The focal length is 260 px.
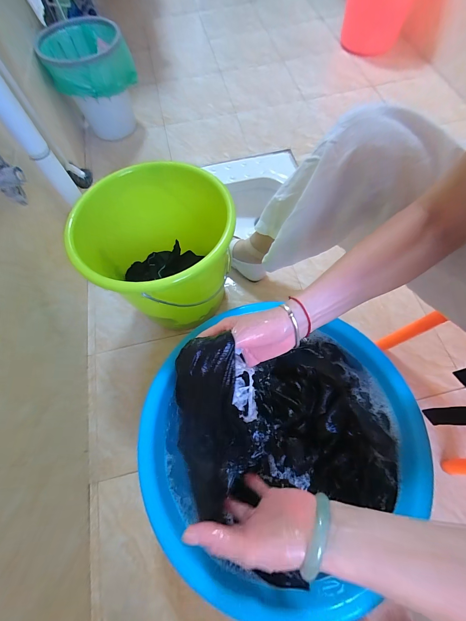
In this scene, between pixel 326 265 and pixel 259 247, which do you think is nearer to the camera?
pixel 259 247

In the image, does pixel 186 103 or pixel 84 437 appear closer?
pixel 84 437

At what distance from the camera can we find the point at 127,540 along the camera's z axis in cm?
55.1

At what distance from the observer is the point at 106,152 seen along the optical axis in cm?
101.1

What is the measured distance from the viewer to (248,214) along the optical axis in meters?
1.042

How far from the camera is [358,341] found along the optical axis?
52.8cm

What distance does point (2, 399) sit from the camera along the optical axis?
1.397 feet

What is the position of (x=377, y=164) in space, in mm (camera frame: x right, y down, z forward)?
(202, -204, 368)

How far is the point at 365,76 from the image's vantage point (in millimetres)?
1125

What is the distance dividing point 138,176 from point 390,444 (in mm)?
716

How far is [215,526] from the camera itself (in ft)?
0.844

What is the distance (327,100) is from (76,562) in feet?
5.454

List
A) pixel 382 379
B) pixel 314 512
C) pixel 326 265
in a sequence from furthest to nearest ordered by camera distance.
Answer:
pixel 326 265
pixel 382 379
pixel 314 512

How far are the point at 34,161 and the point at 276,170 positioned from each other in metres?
0.746

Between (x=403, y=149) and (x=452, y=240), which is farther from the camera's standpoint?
(x=403, y=149)

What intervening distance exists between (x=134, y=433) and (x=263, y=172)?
0.943 metres

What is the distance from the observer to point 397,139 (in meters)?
0.346

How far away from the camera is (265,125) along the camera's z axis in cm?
108.1

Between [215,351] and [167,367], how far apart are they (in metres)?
0.279

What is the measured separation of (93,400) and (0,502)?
10.90 inches

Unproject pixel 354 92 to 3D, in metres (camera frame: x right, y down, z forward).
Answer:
(0.521, -0.934, 1.130)

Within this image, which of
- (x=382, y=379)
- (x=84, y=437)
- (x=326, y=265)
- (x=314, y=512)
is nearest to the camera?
(x=314, y=512)

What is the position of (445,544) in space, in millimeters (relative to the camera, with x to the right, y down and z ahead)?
(168, 185, 208)
